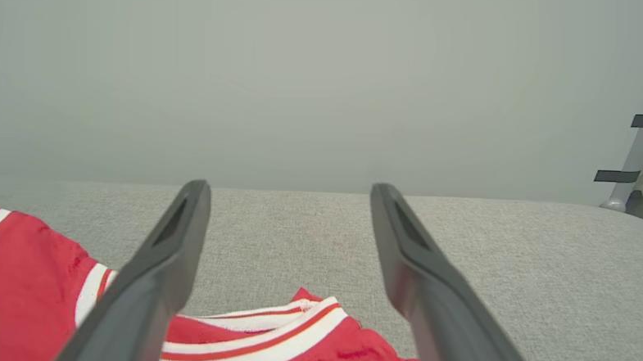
Can you measure the point at (173,94) to the collar seen at (252,345)? A rough figure will do. Spell it out. Answer: four hundred ninety millimetres
I'd like to know which is nearer the camera: the collar seen at (252,345) or the white panel seen at (278,11). Answer: the collar
Which has the larger distance to the camera, the point at (248,286) or the point at (173,304)? Answer: the point at (248,286)
The point at (275,279) and the point at (173,94): which of them is farther from the lens? Answer: the point at (173,94)
What is the direct line distance between the white panel seen at (278,11) and the point at (304,20)? A rough figure will do. Spell it out. Answer: thirty-eight millimetres
Depth reading at the point at (220,78)? A rough figure will do. Spell it out. Answer: five hundred eighty-eight millimetres
What's the camera's distance to the point at (573,304)? A rough figure will do. Spell it out. Answer: three hundred five millimetres
What's the 3D distance the point at (173,304) to the point at (220,78)? A rough figure will do. Spell it out. Answer: five hundred fifty-four millimetres
